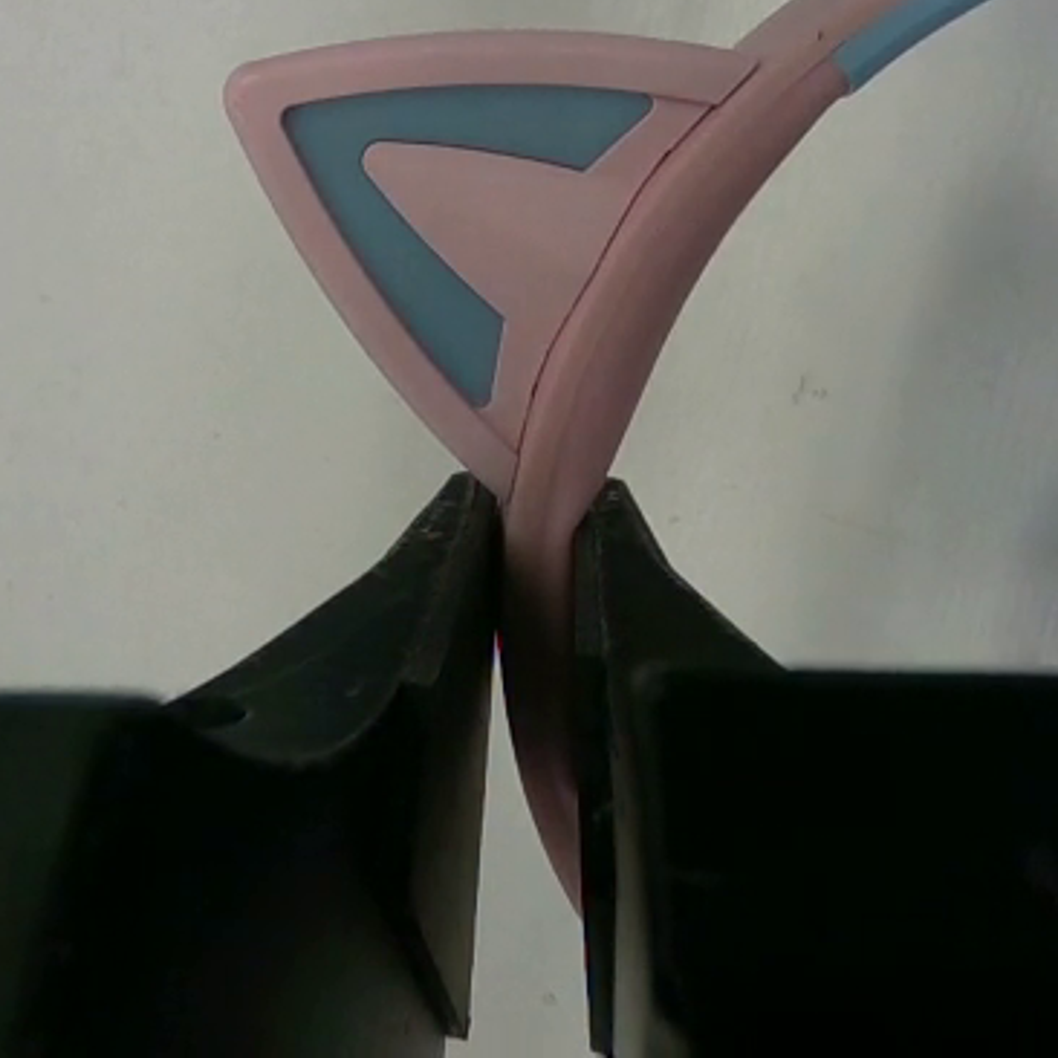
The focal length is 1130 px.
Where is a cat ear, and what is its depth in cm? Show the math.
Position in the image: (452, 177)
Opposite edges: (258, 61), (597, 259)
Apparent size = √((597 − 258)² + (259 − 61)²) = 393 px
Physical size ≈ 4.0 cm
Depth = focal length × physical size / apparent size = 1130 × 4.0 / 393 = 11.5 cm
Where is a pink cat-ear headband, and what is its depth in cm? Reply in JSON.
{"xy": [504, 203], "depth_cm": 11.9}
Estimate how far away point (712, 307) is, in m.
0.330
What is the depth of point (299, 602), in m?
0.366
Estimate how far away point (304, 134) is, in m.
0.118
